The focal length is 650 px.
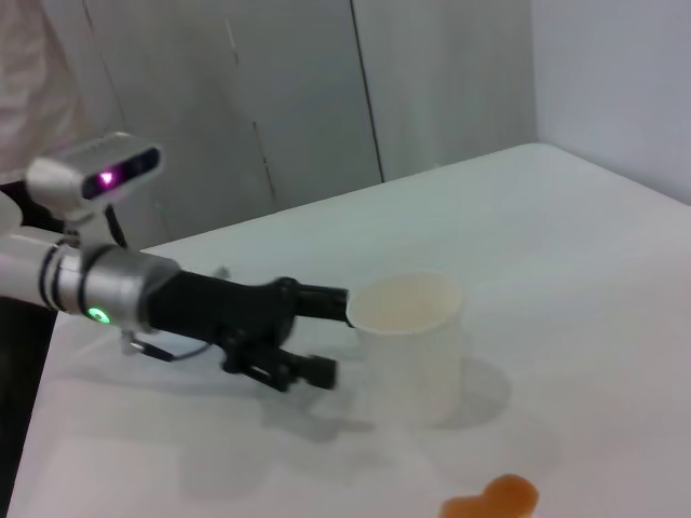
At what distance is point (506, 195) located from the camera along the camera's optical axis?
726 millimetres

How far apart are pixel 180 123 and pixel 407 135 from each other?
0.577 meters

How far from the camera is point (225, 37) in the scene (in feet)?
4.990

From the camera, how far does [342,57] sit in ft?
5.195

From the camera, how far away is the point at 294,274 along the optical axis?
2.121ft

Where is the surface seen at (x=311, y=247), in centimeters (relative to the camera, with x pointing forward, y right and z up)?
(69.6, -4.4, 1.4)

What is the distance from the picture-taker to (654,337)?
466 mm

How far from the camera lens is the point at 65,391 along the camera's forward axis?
1.754 ft

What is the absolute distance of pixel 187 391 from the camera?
0.505 m

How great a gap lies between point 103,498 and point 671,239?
500 mm

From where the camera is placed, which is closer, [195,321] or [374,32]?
[195,321]

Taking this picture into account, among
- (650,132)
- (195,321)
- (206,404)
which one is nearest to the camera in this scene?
(195,321)

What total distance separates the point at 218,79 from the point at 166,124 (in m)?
0.173

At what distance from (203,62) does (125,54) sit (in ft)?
0.571

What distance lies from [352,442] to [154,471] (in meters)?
0.132

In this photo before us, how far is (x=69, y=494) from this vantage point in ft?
1.402

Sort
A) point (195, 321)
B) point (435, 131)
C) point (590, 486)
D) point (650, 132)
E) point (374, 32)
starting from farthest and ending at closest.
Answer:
1. point (374, 32)
2. point (435, 131)
3. point (650, 132)
4. point (195, 321)
5. point (590, 486)

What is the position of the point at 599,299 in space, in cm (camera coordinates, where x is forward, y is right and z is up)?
(51.8, 19.4, -3.1)

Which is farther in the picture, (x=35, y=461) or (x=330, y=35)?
(x=330, y=35)

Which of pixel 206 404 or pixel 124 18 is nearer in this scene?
pixel 206 404

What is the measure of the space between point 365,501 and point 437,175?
1.688ft

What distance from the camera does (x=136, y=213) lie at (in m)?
1.715

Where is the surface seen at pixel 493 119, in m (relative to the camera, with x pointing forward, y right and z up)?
(1.006, 0.216, 0.217)
